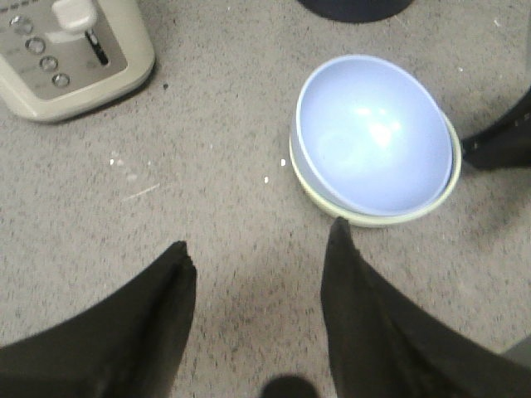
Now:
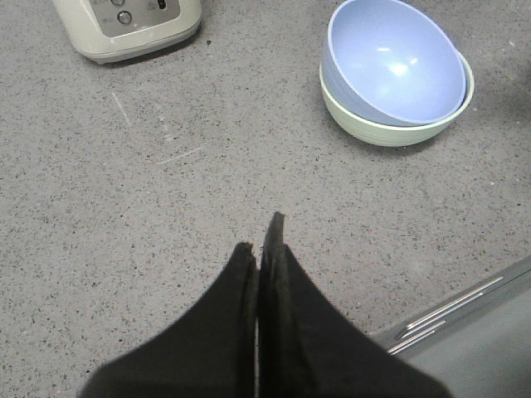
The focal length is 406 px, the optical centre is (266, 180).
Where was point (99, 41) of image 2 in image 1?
[35, 105]
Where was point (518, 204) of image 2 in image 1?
[507, 282]
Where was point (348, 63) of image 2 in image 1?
[321, 126]
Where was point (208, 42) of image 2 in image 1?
[165, 86]
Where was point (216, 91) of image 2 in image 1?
[176, 151]
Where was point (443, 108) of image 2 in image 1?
[426, 182]
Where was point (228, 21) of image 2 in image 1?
[186, 57]
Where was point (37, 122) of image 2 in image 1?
out of view
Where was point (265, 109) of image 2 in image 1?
[232, 171]
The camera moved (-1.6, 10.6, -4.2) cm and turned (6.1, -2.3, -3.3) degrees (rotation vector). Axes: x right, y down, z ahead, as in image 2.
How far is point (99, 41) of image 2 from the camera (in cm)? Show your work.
Match in image 1: (35, 105)
Lens distortion: small
Without the rotation = (35, 105) rotated by (-6.1, 2.3, 3.3) degrees = (63, 138)
Parallax in y = 138 - 41 = 97 px
Pixels from centre = 138 - 180 = -42 px
Depth = (focal length * move down - pixels from centre * move ahead) / parallax = (406 * 10.6 - (-42) * (-4.2)) / 97 = (4303.6 - 176.4) / 97 = 4127.2 / 97 = 42.5 cm
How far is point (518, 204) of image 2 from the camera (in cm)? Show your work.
Match in image 1: (507, 282)
Lens distortion: small
Without the rotation = (507, 282) rotated by (-6.1, 2.3, 3.3) degrees = (531, 348)
Parallax in y = 348 - 204 = 144 px
Pixels from centre = 348 - 180 = 168 px
Depth = (focal length * move down - pixels from centre * move ahead) / parallax = (406 * 10.6 - 168 * (-4.2)) / 144 = (4303.6 - (-705.6)) / 144 = 5009.2 / 144 = 34.8 cm
